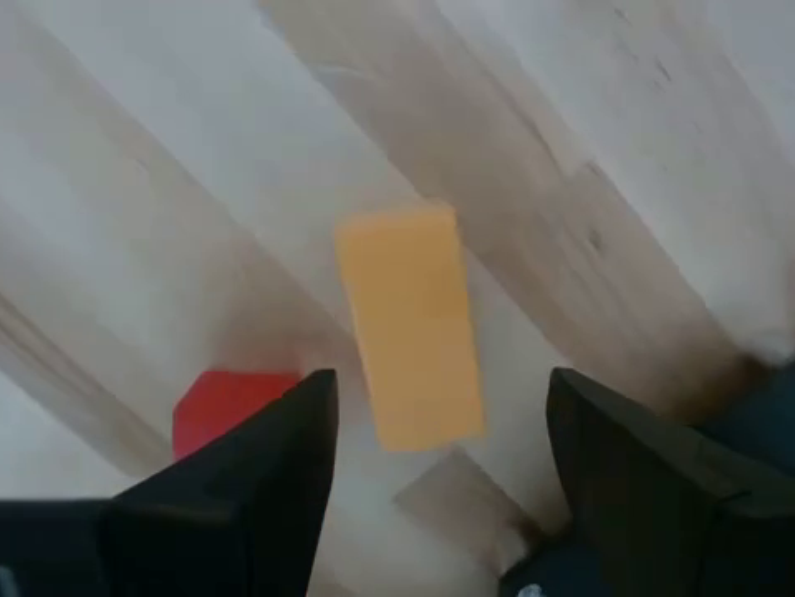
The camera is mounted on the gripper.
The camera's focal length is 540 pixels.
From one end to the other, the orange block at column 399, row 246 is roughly 6.5 cm.
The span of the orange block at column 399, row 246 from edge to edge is 2.9 cm.
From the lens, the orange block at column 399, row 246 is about 13.3 cm away.
